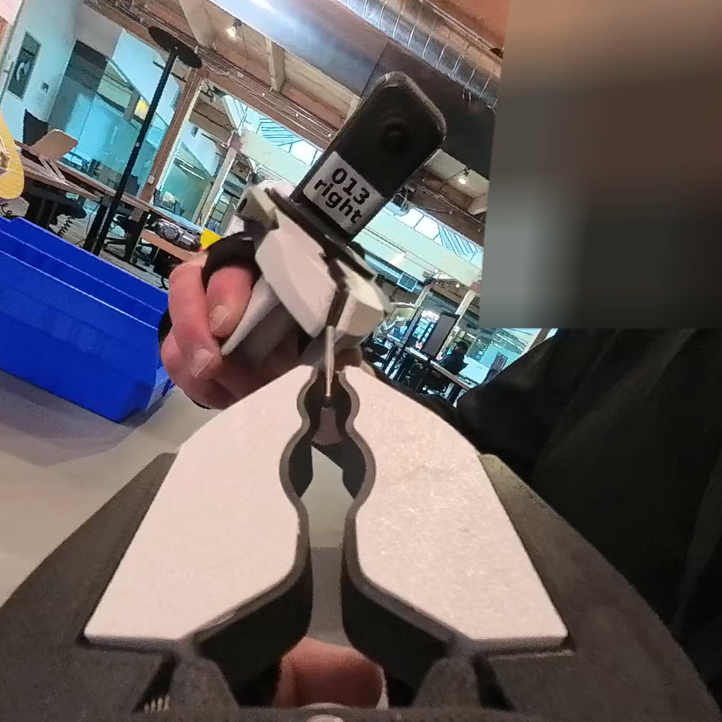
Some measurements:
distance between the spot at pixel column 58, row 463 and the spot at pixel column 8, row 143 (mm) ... 236
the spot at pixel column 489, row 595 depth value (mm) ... 67
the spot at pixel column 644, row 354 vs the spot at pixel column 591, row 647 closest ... spot at pixel column 591, row 647
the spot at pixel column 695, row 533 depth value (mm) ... 251
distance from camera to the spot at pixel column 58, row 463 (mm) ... 336
